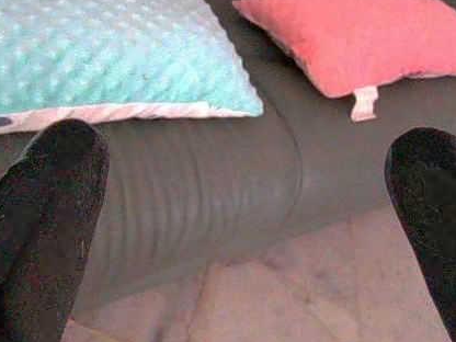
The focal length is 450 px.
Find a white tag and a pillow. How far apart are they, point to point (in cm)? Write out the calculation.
White tag: pixel (362, 112), depth ≈ 63.8 cm
Pillow: pixel (357, 37), depth ≈ 64.2 cm
Difference across the image ≈ 10.8 cm
Depth difference = 64.2 − 63.8 = 0.4 cm
Distance = √(difference across the image² + depth difference²) = √(10.8² + 0.4²) = 10.8 cm
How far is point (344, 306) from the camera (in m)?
0.91
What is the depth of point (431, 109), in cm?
72.3
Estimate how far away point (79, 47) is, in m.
0.41
